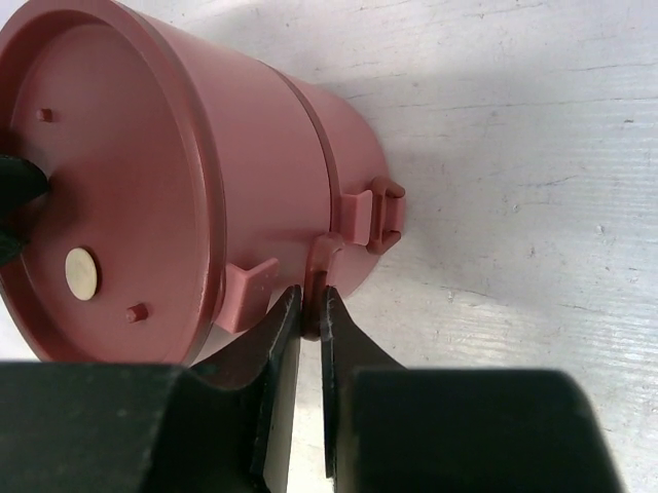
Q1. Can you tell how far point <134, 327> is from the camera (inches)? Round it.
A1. 6 inches

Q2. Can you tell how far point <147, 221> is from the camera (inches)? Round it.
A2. 5 inches

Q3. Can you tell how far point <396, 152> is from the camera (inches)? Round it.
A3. 9 inches

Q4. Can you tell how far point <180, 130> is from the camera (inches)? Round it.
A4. 4 inches

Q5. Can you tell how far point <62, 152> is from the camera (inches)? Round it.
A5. 6 inches

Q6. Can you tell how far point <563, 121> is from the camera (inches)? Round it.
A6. 7 inches

